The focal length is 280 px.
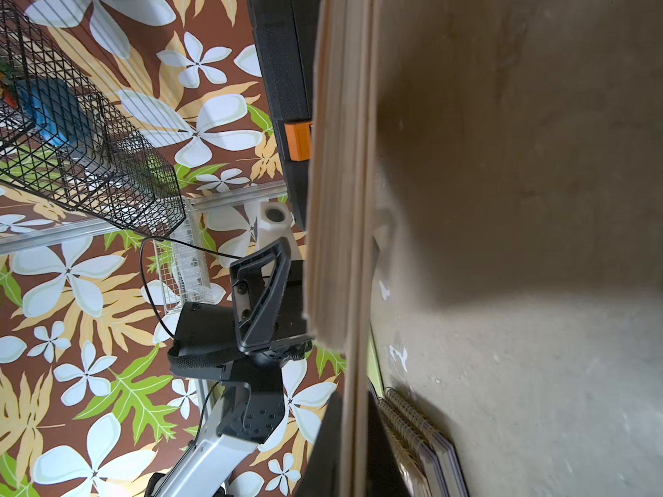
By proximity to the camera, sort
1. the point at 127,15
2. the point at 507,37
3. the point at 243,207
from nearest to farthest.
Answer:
the point at 507,37, the point at 127,15, the point at 243,207

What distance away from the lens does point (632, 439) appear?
0.07 metres

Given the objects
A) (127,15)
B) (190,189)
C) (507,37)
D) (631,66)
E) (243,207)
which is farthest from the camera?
(243,207)

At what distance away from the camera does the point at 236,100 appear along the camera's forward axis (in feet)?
1.71

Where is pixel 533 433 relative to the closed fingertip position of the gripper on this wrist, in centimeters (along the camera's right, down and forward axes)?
(8.1, 2.5, 2.1)

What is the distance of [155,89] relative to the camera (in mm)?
455

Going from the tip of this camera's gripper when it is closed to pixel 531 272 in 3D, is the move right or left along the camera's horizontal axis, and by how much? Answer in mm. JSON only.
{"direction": "right", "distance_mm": 67}

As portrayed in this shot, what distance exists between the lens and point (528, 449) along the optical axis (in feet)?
0.40

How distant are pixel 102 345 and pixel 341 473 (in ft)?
3.27

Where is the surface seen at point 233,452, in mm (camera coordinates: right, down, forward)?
(-120, 238, 357)

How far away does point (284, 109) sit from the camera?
0.28 m

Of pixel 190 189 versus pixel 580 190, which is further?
pixel 190 189

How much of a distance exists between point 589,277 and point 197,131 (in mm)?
647

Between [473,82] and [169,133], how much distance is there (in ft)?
1.99

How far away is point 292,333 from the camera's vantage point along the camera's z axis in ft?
0.81

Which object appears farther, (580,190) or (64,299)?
(64,299)

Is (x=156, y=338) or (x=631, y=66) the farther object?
(x=156, y=338)

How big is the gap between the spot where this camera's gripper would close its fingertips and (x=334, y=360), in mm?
820

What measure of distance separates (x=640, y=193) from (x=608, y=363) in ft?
0.16

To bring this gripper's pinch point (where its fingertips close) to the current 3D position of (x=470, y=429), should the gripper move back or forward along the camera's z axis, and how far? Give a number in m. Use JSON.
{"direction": "forward", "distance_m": 0.076}

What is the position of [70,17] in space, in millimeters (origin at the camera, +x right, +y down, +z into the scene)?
(-292, -242, 332)

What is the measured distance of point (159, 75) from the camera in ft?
1.42

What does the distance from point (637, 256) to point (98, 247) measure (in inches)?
42.62

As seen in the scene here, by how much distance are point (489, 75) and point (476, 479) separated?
0.726 ft

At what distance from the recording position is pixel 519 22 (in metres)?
0.08

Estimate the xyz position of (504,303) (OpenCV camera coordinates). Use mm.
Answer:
(74, 22, 115)

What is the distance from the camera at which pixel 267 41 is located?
0.837 feet
